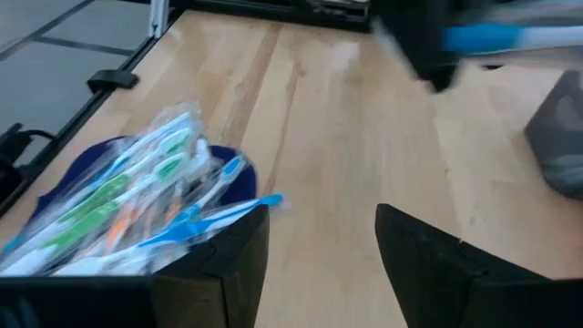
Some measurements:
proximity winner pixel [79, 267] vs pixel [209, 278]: pixel [209, 278]
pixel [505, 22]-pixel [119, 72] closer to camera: pixel [505, 22]
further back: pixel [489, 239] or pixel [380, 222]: pixel [489, 239]
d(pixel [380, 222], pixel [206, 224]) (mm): 182
